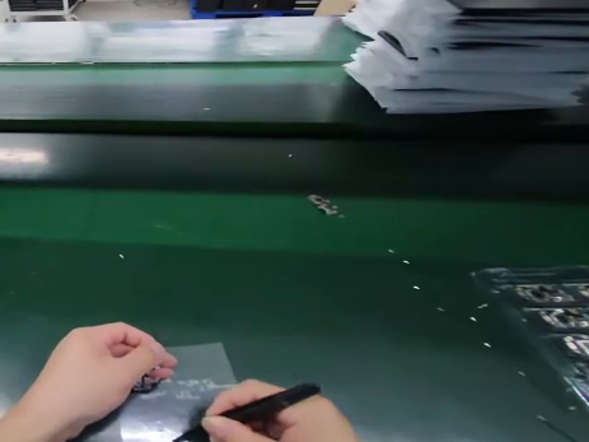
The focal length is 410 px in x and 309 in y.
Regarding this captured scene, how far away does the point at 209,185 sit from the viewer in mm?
644

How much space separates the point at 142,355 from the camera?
32.0cm

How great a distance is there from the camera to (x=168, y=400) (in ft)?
1.165

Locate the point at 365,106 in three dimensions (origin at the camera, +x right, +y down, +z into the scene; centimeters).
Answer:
(12.7, -29.6, 94.1)

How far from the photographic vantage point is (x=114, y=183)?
0.565 m

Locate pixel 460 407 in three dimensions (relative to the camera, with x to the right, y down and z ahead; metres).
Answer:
(0.116, 0.198, 0.447)

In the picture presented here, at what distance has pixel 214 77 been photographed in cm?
85.4

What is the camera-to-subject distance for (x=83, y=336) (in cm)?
29.7

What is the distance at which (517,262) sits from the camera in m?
0.610

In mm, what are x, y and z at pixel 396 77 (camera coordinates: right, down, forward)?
(155, -318, 824)

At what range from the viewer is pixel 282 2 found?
3.267m

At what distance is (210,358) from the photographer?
398 millimetres
